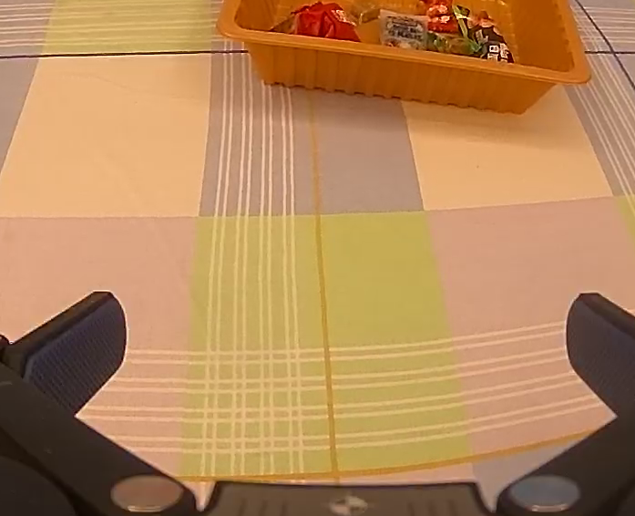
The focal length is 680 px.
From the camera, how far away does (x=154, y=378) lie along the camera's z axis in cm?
36.1

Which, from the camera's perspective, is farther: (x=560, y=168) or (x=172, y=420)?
(x=560, y=168)

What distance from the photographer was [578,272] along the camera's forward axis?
42.2 centimetres

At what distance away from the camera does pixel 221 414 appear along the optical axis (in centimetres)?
35.3

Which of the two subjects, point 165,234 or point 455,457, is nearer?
point 455,457

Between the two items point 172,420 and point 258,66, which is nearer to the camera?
point 172,420

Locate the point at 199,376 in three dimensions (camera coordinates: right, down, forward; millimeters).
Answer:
(-64, 65, 366)

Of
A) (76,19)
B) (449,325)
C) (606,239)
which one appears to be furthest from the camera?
(76,19)

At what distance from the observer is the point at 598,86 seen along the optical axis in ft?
1.786

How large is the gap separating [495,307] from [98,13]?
41.9 cm

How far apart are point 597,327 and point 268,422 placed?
0.253m

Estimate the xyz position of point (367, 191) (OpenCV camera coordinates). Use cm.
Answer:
(3.3, -4.4, 45.5)

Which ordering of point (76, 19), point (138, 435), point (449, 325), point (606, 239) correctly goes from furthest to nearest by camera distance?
point (76, 19)
point (606, 239)
point (449, 325)
point (138, 435)

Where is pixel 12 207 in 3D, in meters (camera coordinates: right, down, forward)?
(-0.204, -0.027, 0.424)

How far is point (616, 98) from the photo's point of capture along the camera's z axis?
0.534 m

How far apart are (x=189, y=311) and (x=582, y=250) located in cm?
25.5

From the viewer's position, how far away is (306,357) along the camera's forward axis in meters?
0.377

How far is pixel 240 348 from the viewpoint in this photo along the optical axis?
0.377 m

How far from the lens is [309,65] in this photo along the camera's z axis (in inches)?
18.97

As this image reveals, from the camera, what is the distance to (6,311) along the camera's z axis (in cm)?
37.7

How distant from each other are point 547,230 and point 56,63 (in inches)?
15.77

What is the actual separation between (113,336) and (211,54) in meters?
0.442

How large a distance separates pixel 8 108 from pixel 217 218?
19.9 centimetres
